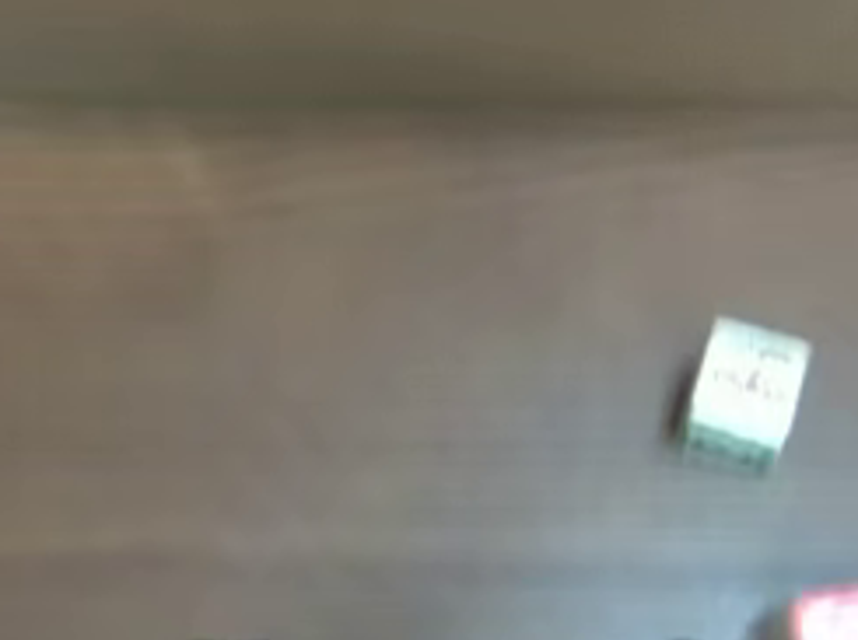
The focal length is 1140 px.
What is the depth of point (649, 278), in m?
0.377
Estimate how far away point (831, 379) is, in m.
0.359
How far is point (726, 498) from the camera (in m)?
0.345
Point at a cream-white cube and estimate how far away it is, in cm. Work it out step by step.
Pixel: (747, 382)
Opposite edges: (727, 459), (764, 331)
Size in pixels = sqrt((764 - 727)^2 + (459 - 331)^2) = 133 px
True size ≈ 3.9 cm
Distance = focal length * true size / size in pixels = 1140 * 3.9 / 133 = 33.4 cm
